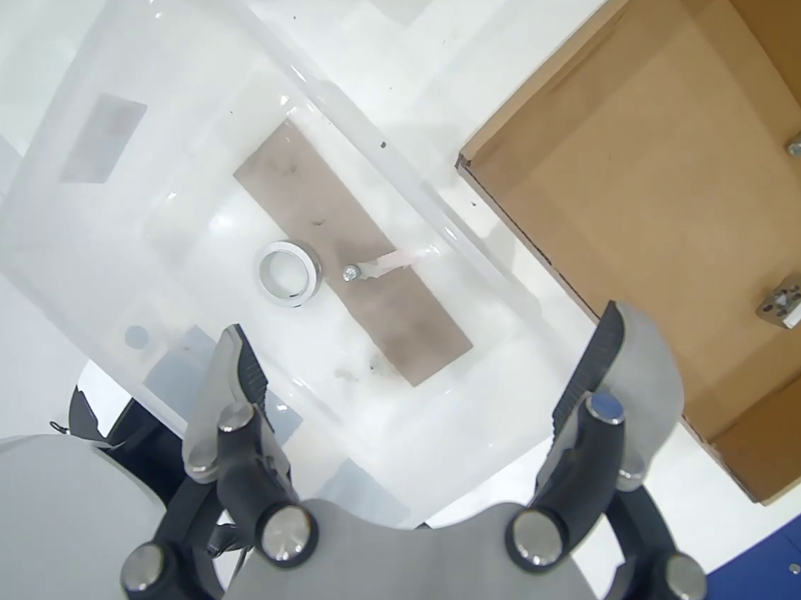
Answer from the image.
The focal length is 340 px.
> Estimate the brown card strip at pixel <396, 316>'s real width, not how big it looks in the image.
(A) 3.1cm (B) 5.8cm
(B)
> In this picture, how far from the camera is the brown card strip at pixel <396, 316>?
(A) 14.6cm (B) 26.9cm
(B)
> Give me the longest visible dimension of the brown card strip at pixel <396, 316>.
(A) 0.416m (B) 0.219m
(B)
